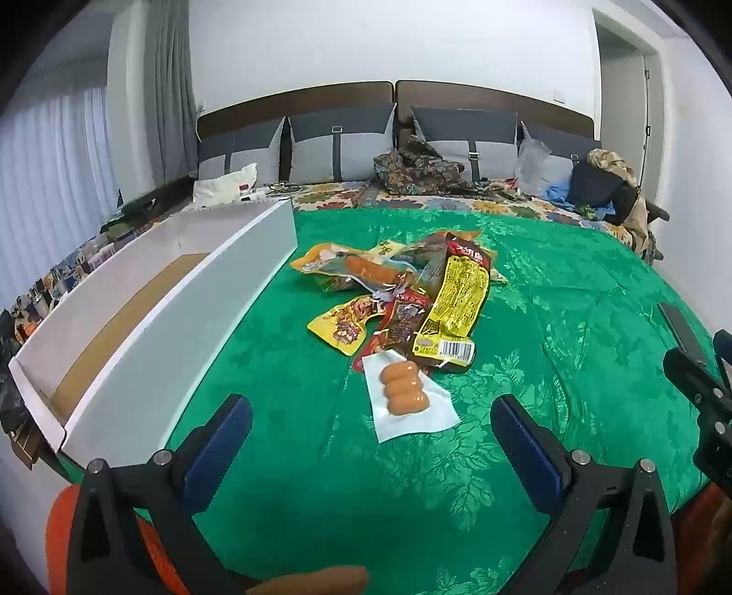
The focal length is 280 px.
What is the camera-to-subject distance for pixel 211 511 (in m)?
0.157

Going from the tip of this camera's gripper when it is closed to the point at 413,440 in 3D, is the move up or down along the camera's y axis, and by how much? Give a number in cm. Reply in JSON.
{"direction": "down", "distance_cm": 6.8}

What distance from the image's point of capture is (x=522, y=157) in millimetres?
1128

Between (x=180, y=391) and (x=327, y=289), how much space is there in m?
0.231

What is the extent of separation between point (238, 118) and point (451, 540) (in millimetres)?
1993

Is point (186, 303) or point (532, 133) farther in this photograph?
point (532, 133)

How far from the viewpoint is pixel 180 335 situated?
0.759ft

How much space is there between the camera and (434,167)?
1050 mm

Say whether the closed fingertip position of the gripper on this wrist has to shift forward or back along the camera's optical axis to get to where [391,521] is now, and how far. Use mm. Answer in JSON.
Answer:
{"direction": "forward", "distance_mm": 31}

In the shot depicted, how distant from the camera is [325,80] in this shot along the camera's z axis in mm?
1193

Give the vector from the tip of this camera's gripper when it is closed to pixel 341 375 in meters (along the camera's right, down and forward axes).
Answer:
(-0.027, 0.026, 0.144)

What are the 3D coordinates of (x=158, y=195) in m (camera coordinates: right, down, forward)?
(-1.267, -0.712, 1.230)

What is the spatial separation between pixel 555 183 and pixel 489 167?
0.381 metres

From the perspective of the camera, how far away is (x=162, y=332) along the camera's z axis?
8.11 inches

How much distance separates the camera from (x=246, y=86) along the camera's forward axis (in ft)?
3.996

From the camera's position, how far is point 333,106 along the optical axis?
1.240 metres

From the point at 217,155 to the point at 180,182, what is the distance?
358mm

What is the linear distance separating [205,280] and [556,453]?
315mm

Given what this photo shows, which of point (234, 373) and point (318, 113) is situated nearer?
point (234, 373)

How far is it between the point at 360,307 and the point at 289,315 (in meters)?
0.099

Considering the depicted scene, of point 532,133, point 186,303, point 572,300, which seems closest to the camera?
point 186,303

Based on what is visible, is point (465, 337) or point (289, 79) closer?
point (465, 337)

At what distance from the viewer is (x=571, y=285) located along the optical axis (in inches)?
15.17

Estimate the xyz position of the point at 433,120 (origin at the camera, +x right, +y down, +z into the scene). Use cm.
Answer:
(32.1, -97.6, 115.8)

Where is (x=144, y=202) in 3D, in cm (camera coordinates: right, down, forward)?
(-129.7, -64.3, 114.7)

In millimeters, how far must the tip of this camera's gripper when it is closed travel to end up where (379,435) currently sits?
110

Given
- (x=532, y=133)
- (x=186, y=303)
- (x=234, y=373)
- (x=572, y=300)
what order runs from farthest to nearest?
(x=532, y=133)
(x=572, y=300)
(x=234, y=373)
(x=186, y=303)
